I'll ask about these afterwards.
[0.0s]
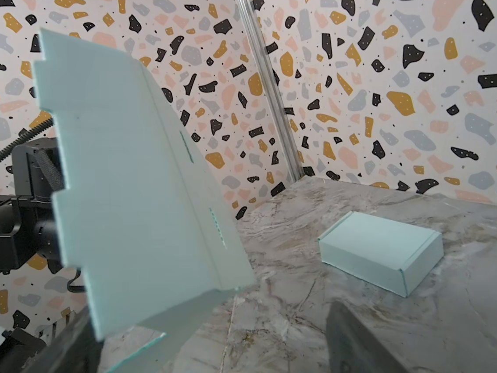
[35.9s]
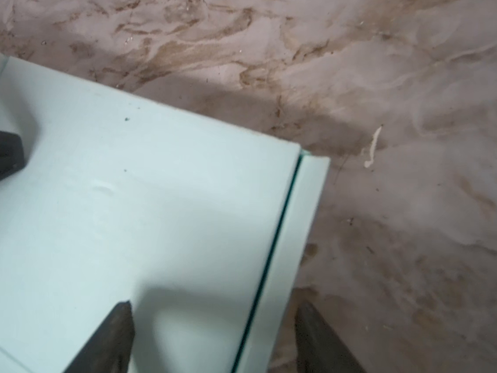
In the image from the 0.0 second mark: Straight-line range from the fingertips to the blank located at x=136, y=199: 0.043 m.
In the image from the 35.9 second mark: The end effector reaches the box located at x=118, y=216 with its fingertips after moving 0.033 m left, 0.019 m up and 0.023 m forward.
